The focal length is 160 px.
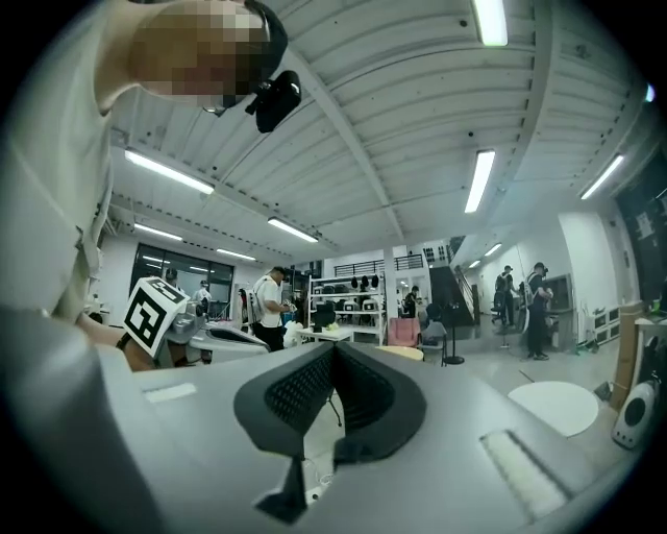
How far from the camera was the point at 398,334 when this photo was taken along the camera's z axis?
3060 mm

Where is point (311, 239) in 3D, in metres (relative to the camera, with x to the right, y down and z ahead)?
(-0.511, -0.538, 3.309)

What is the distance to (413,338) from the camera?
2.82 metres

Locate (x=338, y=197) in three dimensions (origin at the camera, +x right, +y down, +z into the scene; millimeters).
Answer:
(53, -1133, 2543)

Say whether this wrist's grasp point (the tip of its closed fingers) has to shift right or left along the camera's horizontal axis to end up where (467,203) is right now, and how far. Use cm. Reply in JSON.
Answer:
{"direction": "right", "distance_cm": 187.5}

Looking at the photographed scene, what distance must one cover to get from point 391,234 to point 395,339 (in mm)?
2532

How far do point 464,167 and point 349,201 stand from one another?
1871mm

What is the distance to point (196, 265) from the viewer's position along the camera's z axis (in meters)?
4.67

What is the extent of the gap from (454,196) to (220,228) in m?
5.19

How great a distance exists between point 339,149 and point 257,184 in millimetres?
1339

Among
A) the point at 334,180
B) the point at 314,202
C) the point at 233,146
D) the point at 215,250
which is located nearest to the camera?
the point at 233,146

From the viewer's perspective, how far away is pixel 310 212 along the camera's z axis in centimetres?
299.4

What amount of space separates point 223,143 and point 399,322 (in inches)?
170.27

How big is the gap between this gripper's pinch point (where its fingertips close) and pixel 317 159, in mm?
2154

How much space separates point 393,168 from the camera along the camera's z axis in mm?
1850

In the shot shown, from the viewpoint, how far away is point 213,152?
4.696ft

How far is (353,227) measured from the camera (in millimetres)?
3644

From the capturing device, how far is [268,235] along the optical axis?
12.987ft

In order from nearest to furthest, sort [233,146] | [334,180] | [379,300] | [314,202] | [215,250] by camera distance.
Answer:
[233,146], [334,180], [314,202], [379,300], [215,250]

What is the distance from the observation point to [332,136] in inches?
56.60

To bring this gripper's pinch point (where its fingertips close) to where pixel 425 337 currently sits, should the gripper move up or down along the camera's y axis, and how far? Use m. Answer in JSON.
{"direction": "down", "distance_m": 1.248}

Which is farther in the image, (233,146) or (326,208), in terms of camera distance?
(326,208)

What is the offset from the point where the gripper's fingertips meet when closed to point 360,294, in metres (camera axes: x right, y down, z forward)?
(0.573, 0.629, 3.394)

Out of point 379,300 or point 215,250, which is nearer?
point 379,300

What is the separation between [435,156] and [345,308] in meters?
3.34

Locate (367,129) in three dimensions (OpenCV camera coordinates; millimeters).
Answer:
(338, -1411, 1337)

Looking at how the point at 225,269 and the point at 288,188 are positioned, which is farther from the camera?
the point at 225,269
